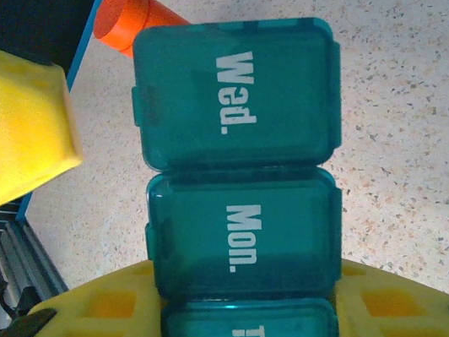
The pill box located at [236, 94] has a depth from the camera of 6 cm.
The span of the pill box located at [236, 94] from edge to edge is 3 cm.
